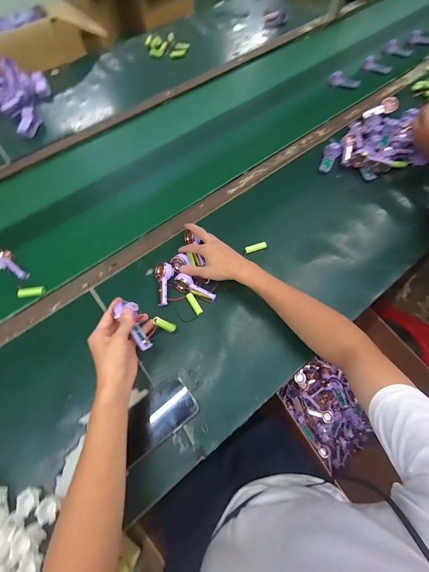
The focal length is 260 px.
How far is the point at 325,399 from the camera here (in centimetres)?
94.3

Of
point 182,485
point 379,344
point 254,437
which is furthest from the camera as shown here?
point 379,344

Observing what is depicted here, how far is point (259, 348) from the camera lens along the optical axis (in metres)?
0.519

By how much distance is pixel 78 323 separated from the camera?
516mm

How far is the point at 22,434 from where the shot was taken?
44.9 cm

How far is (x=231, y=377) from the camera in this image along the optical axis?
490 millimetres

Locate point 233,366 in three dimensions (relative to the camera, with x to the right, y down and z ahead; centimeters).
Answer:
(3.6, 15.6, 50.1)

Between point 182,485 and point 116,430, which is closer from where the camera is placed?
point 116,430

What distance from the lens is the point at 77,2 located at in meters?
1.718

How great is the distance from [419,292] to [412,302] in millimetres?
37

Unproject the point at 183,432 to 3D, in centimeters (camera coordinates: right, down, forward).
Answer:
(-5.4, 25.3, 44.6)

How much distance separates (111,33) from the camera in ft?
6.267

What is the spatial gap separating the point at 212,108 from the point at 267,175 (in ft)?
1.509

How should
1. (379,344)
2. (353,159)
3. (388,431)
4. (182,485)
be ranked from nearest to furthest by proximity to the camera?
(388,431) → (182,485) → (353,159) → (379,344)

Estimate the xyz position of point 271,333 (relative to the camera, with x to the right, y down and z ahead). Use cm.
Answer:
(11.7, 9.7, 52.9)

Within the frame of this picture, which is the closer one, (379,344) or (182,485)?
(182,485)

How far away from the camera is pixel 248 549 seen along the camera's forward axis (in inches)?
12.76

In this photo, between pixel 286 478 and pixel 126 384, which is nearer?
pixel 126 384

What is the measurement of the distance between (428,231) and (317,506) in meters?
0.638

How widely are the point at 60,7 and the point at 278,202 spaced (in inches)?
42.59

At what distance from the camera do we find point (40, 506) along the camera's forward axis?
0.400m

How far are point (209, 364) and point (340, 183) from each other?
569 millimetres

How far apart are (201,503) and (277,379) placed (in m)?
0.263
